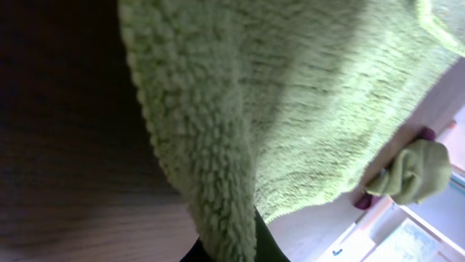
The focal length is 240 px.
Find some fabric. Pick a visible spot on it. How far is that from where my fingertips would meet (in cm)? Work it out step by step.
Where the fingertips would meet: at (231, 215), depth ≈ 9.5 cm
Fabric: at (415, 179), depth ≈ 41.4 cm
Ahead = object depth − fingertip depth = 41.4 − 9.5 = 31.9 cm
Right of the fingertips ≈ 32.4 cm
Down from the fingertips ≈ 5.1 cm
Total distance = √(ahead² + right² + down²) = √(31.9² + 32.4² + 5.1²) = 45.8 cm
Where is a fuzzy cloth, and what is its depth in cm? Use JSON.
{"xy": [283, 83], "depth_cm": 8.1}
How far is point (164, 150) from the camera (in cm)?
6.3
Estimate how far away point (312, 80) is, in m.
0.09
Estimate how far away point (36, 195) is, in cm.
5.0
